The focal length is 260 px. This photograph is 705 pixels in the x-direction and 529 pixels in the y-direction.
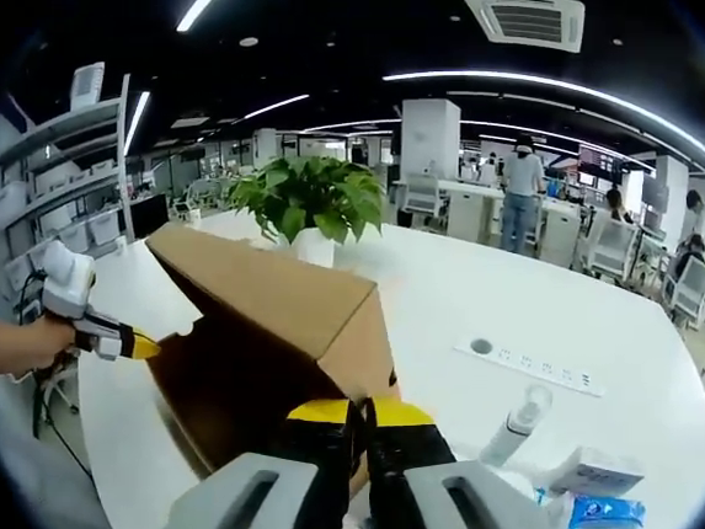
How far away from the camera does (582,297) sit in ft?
1.687

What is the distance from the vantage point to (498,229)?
10.078 ft

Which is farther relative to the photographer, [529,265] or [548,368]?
[529,265]

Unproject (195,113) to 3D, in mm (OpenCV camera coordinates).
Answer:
(-3448, -3315, 4200)

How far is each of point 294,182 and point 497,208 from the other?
3198 millimetres

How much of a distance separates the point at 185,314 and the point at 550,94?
18.303 ft

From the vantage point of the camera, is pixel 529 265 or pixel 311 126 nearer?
pixel 529 265

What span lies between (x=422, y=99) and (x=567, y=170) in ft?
12.398

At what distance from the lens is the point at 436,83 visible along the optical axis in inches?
153.25

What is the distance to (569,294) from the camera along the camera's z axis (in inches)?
20.93

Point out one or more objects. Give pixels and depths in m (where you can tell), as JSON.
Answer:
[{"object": "blue packet", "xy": [605, 522]}, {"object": "clear bottle", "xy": [516, 425]}, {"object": "power strip", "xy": [537, 368], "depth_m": 0.324}, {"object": "white pack", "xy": [596, 473]}]

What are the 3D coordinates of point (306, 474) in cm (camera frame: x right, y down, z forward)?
(-1.2, 5.4, 5.1)

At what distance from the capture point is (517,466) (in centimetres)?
18.3

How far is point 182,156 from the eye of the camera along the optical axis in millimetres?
5016

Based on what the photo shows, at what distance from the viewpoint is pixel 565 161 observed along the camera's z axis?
4.229m

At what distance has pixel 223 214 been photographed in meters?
1.515

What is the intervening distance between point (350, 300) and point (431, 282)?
560 millimetres

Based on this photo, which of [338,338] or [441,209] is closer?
[338,338]
